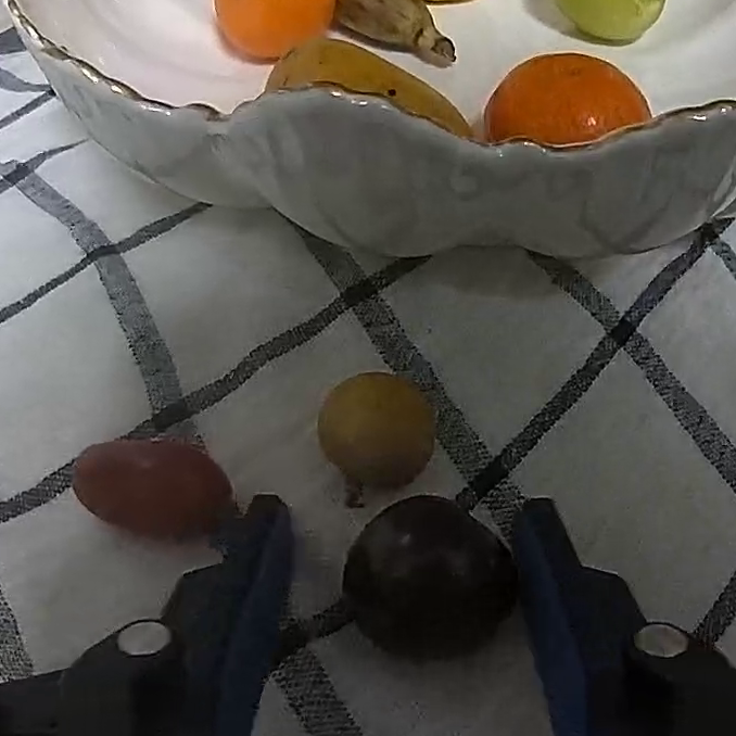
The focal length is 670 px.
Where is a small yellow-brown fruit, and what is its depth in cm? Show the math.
Location: (378, 429)
Endpoints: (325, 457), (430, 405)
Apparent size = √((430 - 325)² + (457 - 405)²) = 117 px
Actual size ≈ 2.3 cm
Depth = focal length × actual size / apparent size = 670 × 2.3 / 117 = 13.2 cm
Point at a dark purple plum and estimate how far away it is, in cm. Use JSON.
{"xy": [429, 575], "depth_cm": 10.5}
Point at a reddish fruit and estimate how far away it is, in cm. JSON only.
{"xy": [152, 489], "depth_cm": 11.8}
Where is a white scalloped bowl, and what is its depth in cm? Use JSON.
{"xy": [465, 185], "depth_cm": 11.1}
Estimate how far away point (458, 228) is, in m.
0.130
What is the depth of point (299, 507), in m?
0.131
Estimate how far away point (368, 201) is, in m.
0.119
